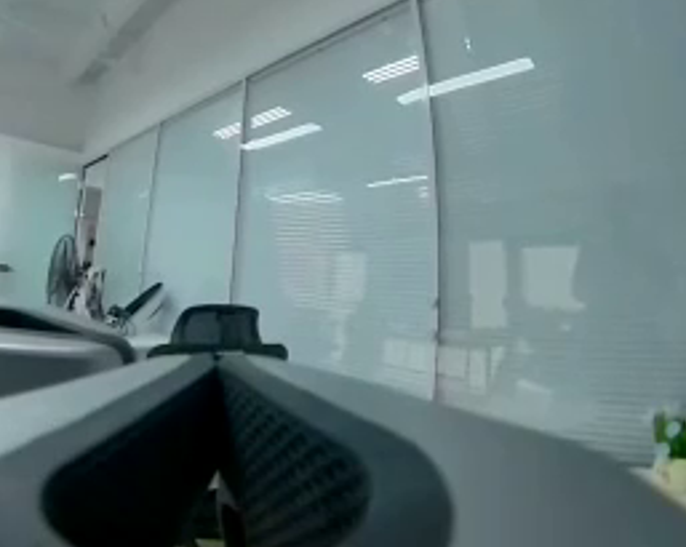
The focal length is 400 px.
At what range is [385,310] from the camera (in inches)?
64.88

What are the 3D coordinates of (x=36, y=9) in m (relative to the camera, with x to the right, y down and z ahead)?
(-2.270, -1.906, 1.991)

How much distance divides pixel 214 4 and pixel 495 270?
2.22 m

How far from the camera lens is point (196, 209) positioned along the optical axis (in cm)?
228.3

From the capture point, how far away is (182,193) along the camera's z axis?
7.720 ft

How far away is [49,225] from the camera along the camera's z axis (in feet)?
10.27

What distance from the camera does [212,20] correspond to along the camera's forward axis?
6.869 ft

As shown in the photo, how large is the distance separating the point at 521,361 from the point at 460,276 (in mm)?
351

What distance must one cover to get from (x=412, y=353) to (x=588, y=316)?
61.8 cm

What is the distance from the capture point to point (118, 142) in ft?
9.21

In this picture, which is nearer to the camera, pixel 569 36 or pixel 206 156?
pixel 569 36

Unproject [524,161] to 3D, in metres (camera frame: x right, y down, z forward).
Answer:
(0.622, -0.346, 1.321)

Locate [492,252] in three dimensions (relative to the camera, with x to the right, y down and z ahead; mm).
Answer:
(511, -59, 1410)

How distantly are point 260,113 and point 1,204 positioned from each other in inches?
109.17

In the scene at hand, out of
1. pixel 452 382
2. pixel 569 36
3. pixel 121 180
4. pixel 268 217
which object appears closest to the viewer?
pixel 569 36

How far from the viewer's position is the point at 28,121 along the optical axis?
280.6 centimetres

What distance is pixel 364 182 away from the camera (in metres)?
1.66

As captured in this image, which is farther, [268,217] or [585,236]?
[268,217]

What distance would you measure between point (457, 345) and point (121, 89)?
3.15m

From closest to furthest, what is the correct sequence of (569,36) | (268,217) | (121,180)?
(569,36), (268,217), (121,180)

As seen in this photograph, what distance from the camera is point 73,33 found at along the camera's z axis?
2.38 meters

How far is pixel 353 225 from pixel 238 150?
2.734 feet

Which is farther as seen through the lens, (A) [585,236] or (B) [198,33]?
(B) [198,33]
